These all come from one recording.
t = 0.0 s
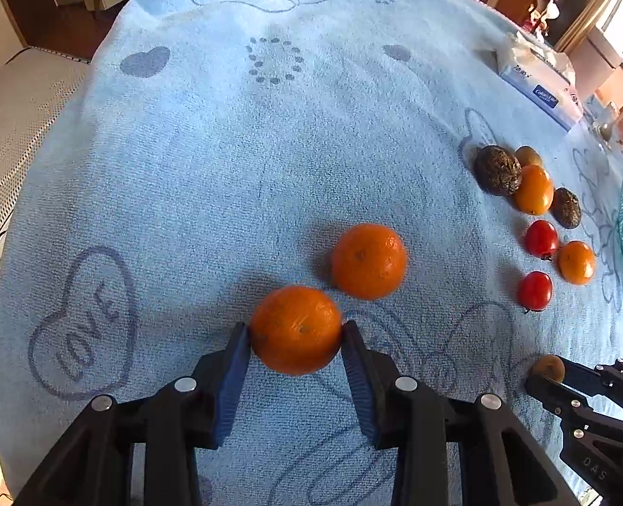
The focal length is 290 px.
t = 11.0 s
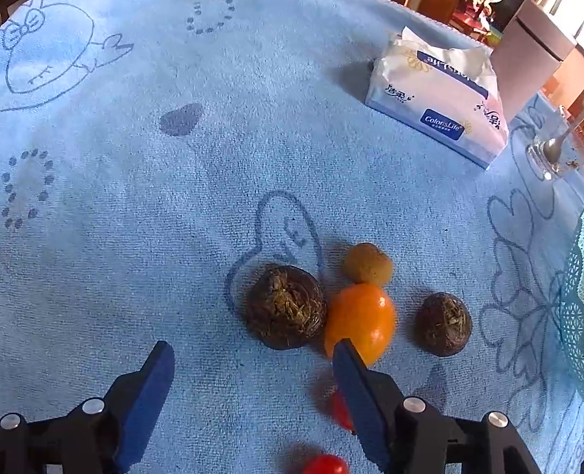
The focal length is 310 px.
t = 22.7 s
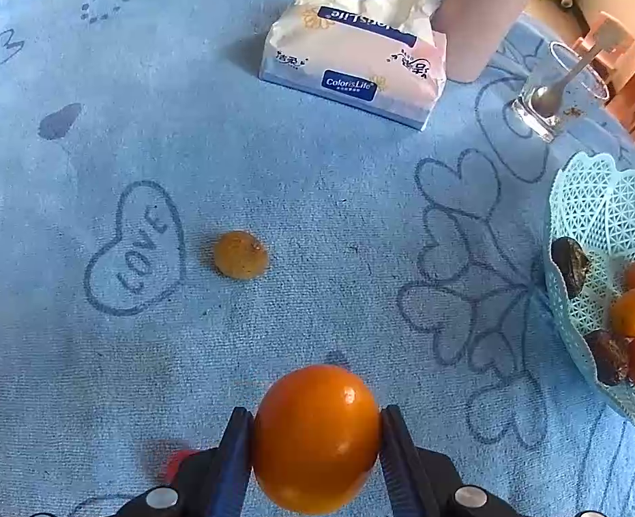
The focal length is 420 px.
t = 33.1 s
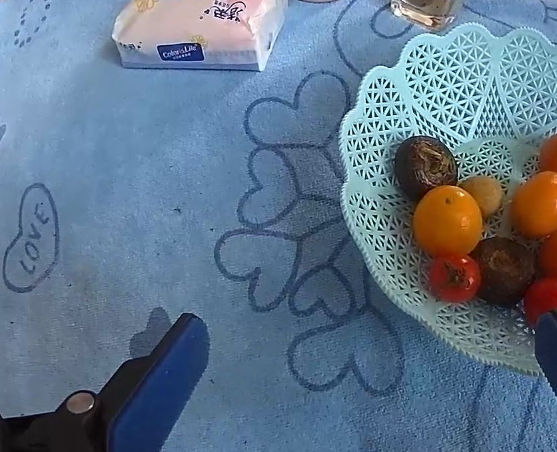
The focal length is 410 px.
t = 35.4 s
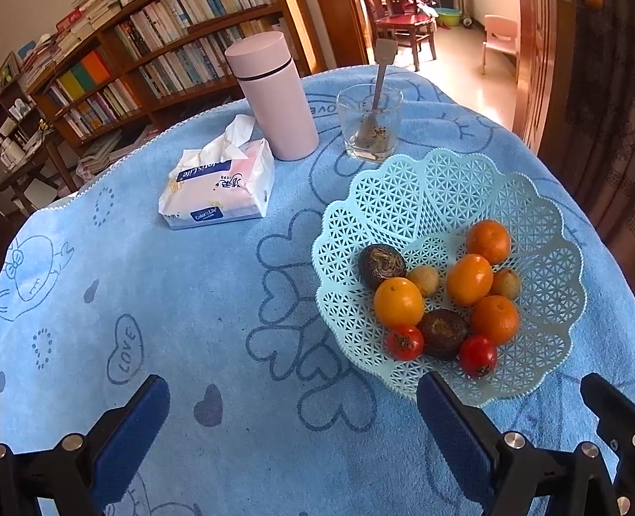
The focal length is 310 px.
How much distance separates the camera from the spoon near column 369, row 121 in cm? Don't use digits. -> thirty centimetres
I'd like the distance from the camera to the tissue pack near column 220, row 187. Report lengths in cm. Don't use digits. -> thirty-one centimetres
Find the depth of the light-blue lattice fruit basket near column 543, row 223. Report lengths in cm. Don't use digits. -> twenty-one centimetres
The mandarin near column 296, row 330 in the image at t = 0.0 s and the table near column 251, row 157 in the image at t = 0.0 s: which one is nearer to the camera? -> the mandarin
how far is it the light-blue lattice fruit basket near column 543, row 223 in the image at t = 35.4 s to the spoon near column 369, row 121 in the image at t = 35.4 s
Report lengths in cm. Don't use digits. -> nineteen centimetres
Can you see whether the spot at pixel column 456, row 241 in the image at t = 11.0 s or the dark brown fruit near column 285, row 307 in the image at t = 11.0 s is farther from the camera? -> the spot at pixel column 456, row 241 in the image at t = 11.0 s
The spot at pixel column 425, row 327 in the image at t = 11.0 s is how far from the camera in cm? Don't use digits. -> sixteen centimetres
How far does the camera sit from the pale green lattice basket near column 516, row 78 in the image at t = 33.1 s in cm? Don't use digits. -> twenty-three centimetres
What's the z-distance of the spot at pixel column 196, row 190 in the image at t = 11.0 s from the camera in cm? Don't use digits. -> eighteen centimetres
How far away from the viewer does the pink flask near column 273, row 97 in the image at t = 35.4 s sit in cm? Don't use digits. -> thirty centimetres
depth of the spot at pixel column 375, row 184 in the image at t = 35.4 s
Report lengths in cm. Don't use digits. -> twenty-seven centimetres
